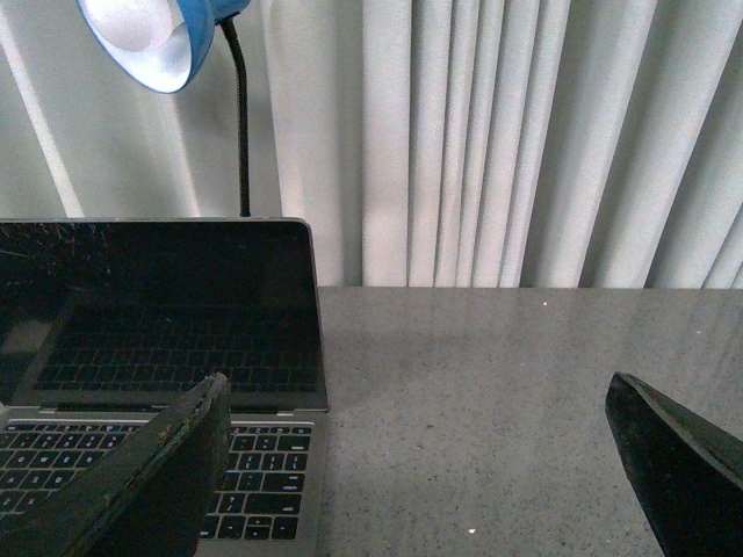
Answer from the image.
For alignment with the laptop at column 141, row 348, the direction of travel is left.
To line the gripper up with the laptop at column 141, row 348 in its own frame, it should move 0.201 metres to the left and 0.169 metres down.
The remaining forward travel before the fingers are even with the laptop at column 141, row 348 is 0.228 metres.
